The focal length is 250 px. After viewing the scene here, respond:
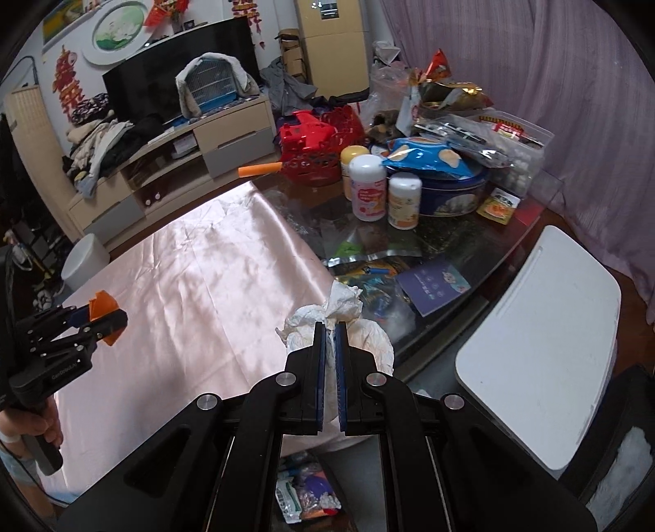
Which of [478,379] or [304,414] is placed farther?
[478,379]

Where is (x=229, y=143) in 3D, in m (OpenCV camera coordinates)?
(-0.601, -0.775, 1.325)

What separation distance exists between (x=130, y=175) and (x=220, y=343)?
1.483 m

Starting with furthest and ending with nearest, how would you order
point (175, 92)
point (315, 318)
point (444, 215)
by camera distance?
point (175, 92)
point (444, 215)
point (315, 318)

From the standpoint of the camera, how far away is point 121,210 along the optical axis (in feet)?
3.774

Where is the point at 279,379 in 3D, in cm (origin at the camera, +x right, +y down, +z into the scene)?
(-1.6, 3.8, 8.0)

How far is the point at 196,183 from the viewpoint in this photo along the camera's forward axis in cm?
140.3

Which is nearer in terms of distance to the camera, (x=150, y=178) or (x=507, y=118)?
(x=507, y=118)

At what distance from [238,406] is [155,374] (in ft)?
1.026

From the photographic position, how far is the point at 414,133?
1.386ft

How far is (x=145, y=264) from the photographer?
0.440 metres

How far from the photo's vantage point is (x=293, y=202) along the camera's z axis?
1.642ft

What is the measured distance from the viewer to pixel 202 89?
3.656 feet

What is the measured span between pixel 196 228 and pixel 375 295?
0.396 meters

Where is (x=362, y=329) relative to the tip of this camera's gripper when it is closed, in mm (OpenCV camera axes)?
(20, -1, 15)

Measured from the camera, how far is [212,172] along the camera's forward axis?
1.391 meters

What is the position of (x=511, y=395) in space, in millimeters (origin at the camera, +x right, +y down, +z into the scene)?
(304, 208, 294)

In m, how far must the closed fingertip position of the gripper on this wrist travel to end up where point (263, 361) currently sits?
0.182

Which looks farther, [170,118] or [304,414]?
[170,118]

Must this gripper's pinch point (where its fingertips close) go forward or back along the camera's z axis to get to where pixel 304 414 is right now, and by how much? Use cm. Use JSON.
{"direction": "back", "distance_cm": 6.1}

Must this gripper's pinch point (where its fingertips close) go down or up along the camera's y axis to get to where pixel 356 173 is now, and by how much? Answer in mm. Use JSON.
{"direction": "up", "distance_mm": 182}

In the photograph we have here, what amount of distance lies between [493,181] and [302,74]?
1.576m

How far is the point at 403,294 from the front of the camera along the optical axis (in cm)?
32.4

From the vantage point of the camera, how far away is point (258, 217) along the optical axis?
17.69 inches

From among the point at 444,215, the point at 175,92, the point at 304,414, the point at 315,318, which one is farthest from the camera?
the point at 175,92

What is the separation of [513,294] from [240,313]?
1.668ft

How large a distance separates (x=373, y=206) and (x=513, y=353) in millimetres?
363
